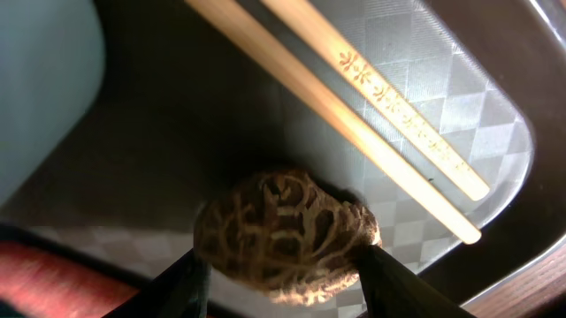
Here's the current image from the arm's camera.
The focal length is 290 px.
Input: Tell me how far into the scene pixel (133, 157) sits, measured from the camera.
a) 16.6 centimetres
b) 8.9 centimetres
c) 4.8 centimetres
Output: b
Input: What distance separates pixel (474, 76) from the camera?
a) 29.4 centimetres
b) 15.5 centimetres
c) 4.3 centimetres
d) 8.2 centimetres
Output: d
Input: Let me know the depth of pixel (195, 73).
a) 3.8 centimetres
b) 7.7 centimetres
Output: b
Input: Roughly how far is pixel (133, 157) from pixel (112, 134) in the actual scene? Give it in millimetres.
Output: 9 millimetres
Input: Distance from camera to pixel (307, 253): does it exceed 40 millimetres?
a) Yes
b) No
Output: a
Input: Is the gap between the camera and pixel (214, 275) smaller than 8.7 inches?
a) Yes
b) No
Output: a
